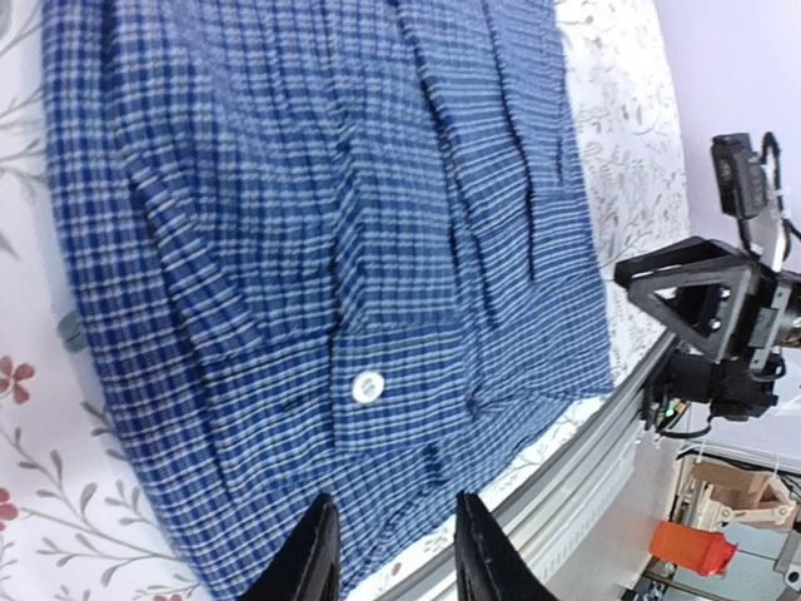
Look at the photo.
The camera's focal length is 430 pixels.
As seen in the photo, from the gripper the dark blue checked shirt at x=321, y=203 is off to the left.
Relative to the gripper, the white button is on the left.
The way the white button must go, vertically in the frame, to land at the dark blue checked shirt at x=321, y=203 is up.
